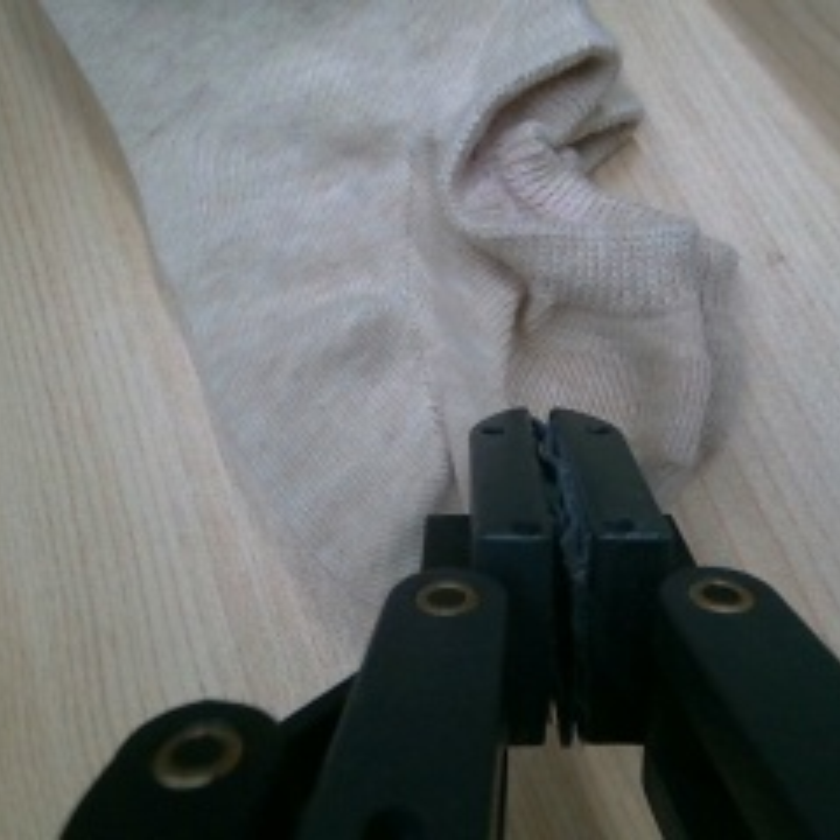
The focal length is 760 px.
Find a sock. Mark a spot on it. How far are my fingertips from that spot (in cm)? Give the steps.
Where the fingertips would meet: pixel (534, 464), depth: about 11.2 cm
Sock: pixel (313, 264), depth: about 13.6 cm
Forward = object depth - fingertip depth = 13.6 - 11.2 = 2.4 cm
Right of the fingertips: about -3.8 cm
Down from the fingertips: about -3.4 cm
Straight-line distance = sqrt(forward^2 + right^2 + down^2) = sqrt(2.4^2 + (-3.8)^2 + (-3.4)^2) = 5.6 cm
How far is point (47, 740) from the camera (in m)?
0.12
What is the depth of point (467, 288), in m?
0.12
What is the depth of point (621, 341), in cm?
10.9
